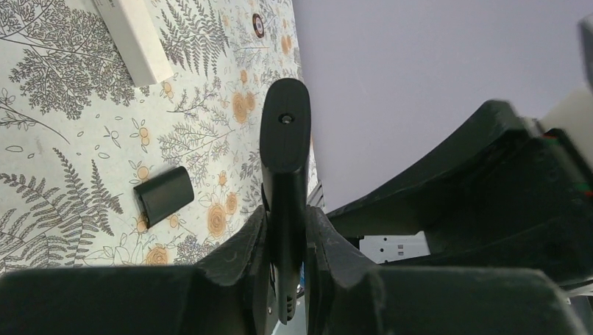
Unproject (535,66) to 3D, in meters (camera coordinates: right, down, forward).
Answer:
(0.513, -0.217, 0.675)

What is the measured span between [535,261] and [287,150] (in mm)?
104

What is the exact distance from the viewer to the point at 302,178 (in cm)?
8.9

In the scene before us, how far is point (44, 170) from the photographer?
0.666 feet

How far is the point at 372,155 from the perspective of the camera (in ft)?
2.715

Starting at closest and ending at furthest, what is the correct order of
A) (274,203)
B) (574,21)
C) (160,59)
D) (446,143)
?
(274,203) < (446,143) < (160,59) < (574,21)

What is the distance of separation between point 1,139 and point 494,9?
832 mm

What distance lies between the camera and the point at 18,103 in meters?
0.192

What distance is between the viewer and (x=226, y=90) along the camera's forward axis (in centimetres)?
43.6

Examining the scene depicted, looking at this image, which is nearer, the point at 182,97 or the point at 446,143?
the point at 446,143

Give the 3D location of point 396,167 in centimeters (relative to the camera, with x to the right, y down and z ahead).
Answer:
(26.0, 0.1, 81.9)

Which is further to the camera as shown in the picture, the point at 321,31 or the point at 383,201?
the point at 321,31

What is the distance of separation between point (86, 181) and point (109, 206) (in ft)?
0.090

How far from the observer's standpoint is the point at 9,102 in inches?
7.40

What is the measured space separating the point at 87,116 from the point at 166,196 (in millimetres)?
97

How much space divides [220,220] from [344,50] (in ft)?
1.844

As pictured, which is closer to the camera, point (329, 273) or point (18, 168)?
point (329, 273)

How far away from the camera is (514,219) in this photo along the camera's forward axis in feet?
0.464

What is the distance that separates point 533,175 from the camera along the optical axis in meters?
0.135

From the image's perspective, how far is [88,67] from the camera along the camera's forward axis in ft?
0.782

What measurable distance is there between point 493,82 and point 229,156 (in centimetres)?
62.4

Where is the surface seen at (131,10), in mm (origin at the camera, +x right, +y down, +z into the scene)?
(-131, -125, 250)

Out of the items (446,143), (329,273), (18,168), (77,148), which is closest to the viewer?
(329,273)
